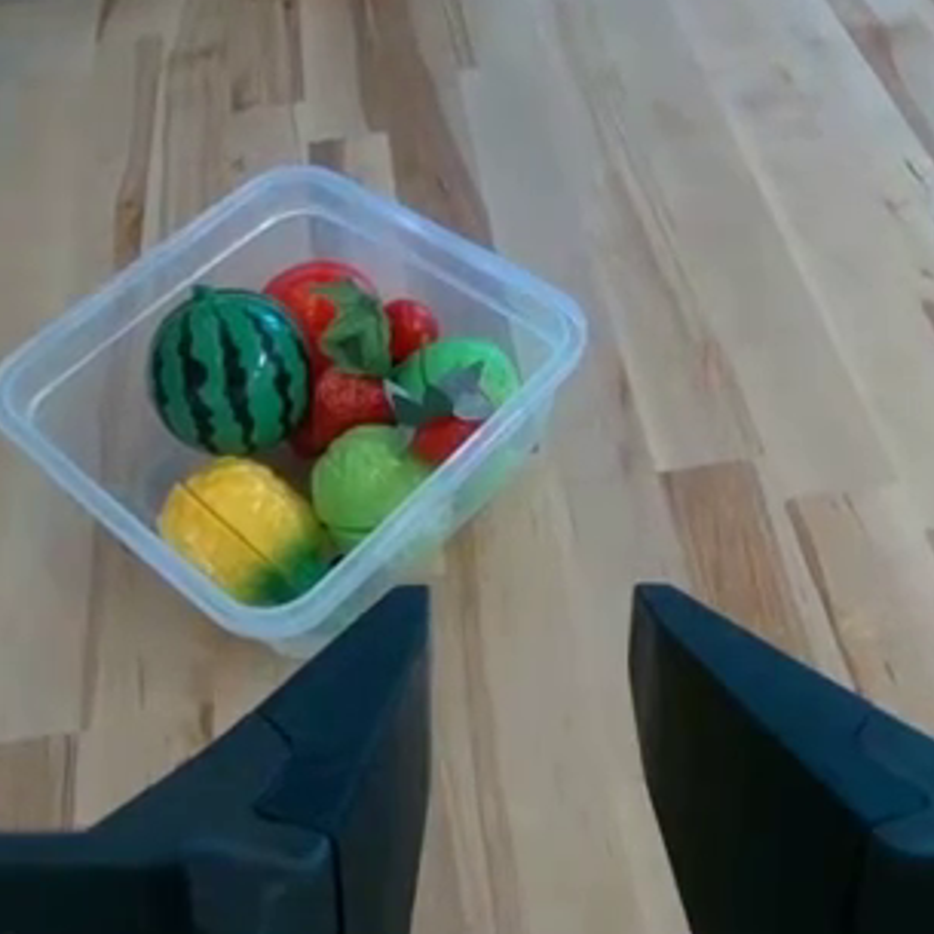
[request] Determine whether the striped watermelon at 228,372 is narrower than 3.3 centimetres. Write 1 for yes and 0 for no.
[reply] 0
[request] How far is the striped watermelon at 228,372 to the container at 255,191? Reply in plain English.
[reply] The striped watermelon at 228,372 and the container at 255,191 are 10.5 centimetres apart.
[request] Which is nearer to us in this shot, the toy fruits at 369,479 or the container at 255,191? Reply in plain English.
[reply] Weighing the toy fruits at 369,479 against the container at 255,191 for camera distance, the nearer is the toy fruits.
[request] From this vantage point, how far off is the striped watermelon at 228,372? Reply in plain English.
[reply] The camera sees the striped watermelon at 228,372 at a depth of 36.8 centimetres.
